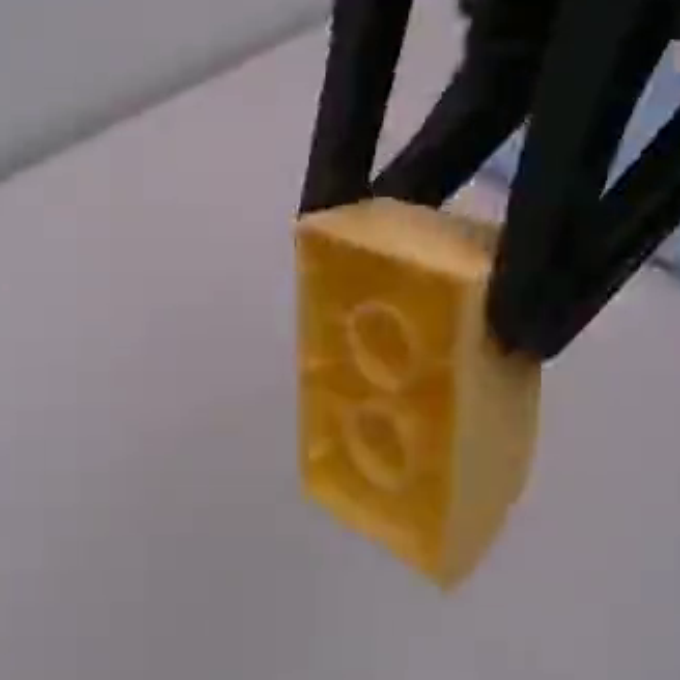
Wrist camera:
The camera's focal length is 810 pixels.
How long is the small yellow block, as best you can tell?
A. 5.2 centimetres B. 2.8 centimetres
A.
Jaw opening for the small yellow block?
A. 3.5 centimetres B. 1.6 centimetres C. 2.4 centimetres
A.
